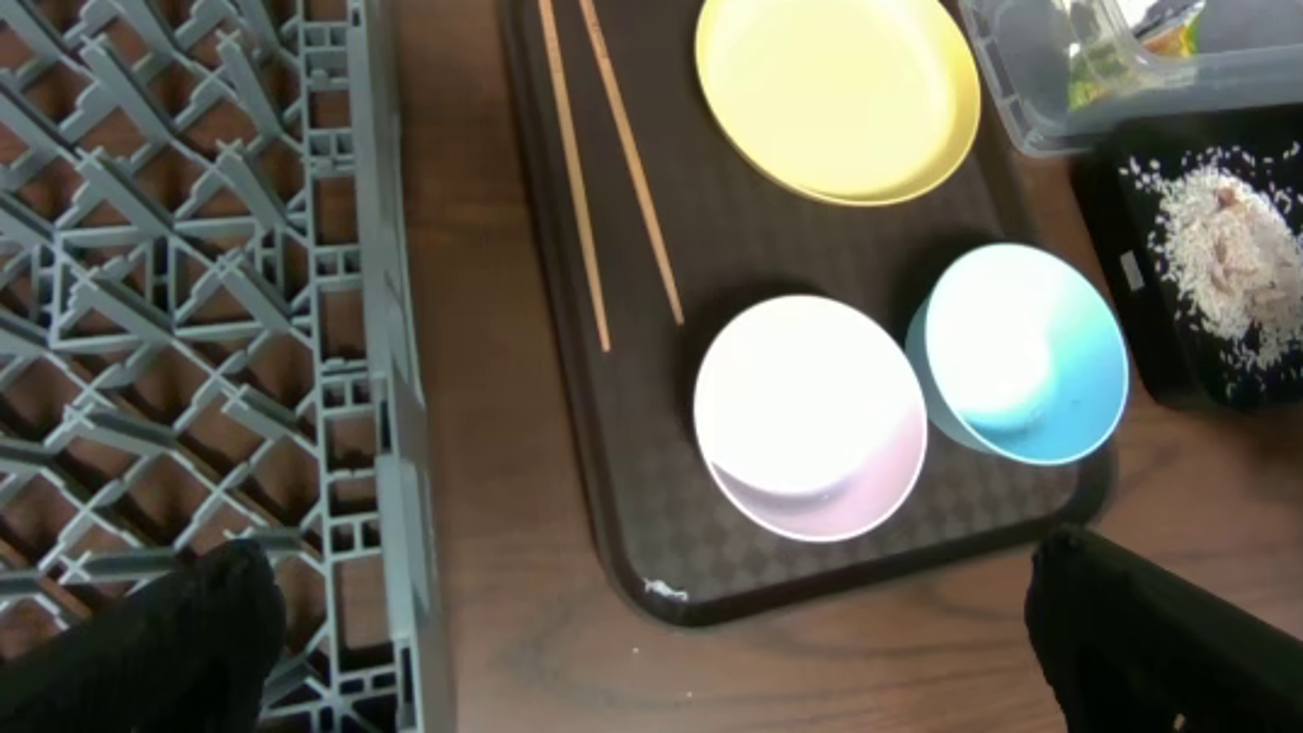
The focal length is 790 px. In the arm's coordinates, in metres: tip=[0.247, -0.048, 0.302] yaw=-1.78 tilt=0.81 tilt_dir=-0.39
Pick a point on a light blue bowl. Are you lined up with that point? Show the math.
Light blue bowl: at (1015, 348)
Where the gripper would land if lowered vertically: (515, 571)
Gap right in the picture ~ 0.280 m
Gap up in the picture ~ 0.126 m
Picture right, in the arm's axes = (cos(yaw), sin(yaw)) = (cos(-1.78), sin(-1.78)) = (-0.208, -0.978)
Picture up, in the arm's axes = (-sin(yaw), cos(yaw)) = (0.978, -0.208)
Move = gap right * picture right + gap up * picture up = 0.280 * (-0.208, -0.978) + 0.126 * (0.978, -0.208) = (0.065, -0.300) m
Target = tip + move = (0.247, -0.048) + (0.065, -0.300) = (0.312, -0.348) m
Distance to move = sqrt(0.065**2 + (-0.300)**2) = 0.307 m
Lined up (within 0.02 m)? 0.307 >= 0.02, so no
